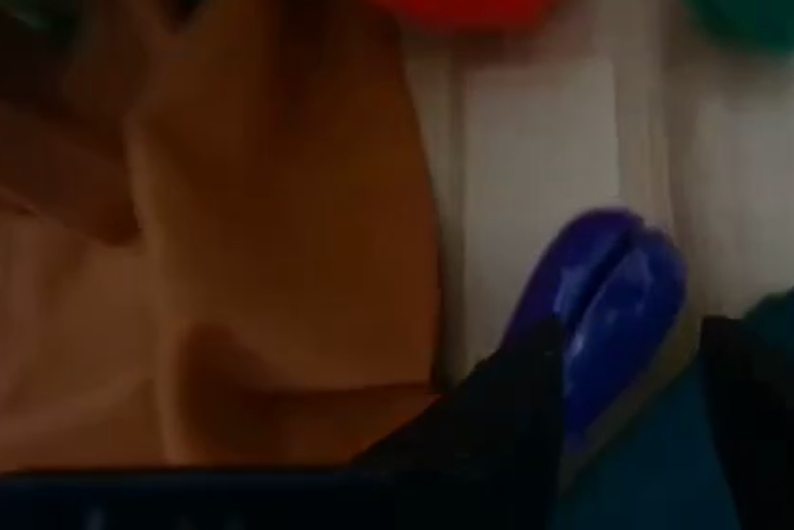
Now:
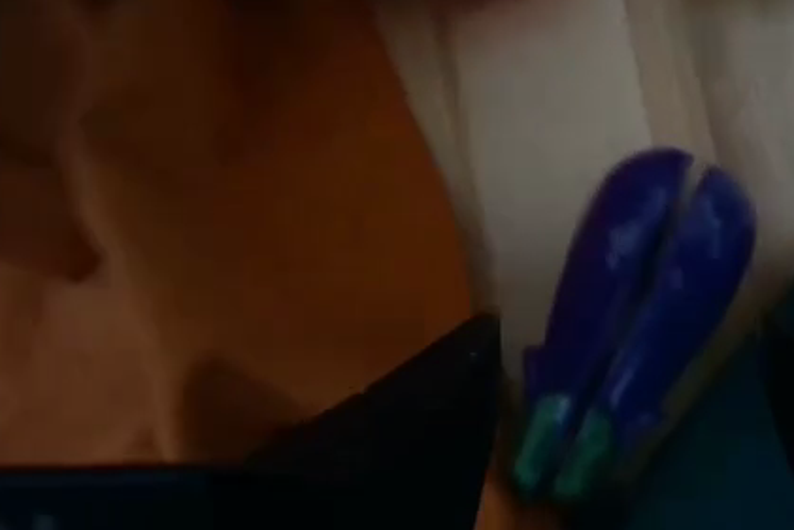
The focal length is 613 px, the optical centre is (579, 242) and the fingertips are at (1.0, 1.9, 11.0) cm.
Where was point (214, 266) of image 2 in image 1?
[231, 249]
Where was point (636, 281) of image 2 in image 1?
[575, 312]
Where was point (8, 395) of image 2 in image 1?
[38, 335]
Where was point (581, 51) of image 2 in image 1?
[572, 115]
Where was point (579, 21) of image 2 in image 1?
[575, 90]
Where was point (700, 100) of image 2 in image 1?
[665, 171]
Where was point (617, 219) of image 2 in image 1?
[569, 262]
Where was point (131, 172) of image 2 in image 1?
[179, 164]
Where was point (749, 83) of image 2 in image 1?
[709, 163]
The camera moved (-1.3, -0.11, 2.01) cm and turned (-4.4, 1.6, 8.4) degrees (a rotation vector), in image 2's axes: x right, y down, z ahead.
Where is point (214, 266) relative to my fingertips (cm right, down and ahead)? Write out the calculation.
In image 1: (231, 249)
Lens distortion: small, but the parallax is too slight for a reliable depth
Estimated depth ~ 10.8 cm
Right of the camera = (x - centre x) * depth / focal length = (214 - 579) * 10.8 / 613 = -6.4 cm
Down from the camera = (y - centre y) * depth / focal length = (266 - 242) * 10.8 / 613 = 0.4 cm
Offset = (right, down, depth) - fingertips = (-6.4, 0.4, 10.8) - (1.0, 1.9, 11.0) = (-7.4, -1.5, -0.2) cm
Between the fingers? no
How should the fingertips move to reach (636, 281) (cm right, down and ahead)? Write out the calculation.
In image 1: (575, 312)
Lens distortion: small
With the camera's turn undone = (575, 312) rotated by (4.4, -1.6, -8.4) degrees = (565, 266)
Parallax in x = 565 - 636 = -71 px
Pixels from centre = 565 - 579 = -14 px
Depth = (focal length * move right - pixels from centre * move ahead) / parallax = (613 * (-1.3) - (-14) * 2.01) / (-71) = (-796.9 - (-28.14)) / (-71) = -768.76 / (-71) = 10.8 cm
Right of the camera = (x - centre x) * depth / focal length = (636 - 579) * 10.8 / 613 = 1.0 cm
Down from the camera = (y - centre y) * depth / focal length = (281 - 242) * 10.8 / 613 = 0.7 cm
Offset = (right, down, depth) - fingertips = (1.0, 0.7, 10.8) - (1.0, 1.9, 11.0) = (0.0, -1.2, -0.2) cm
Between the fingers? maybe
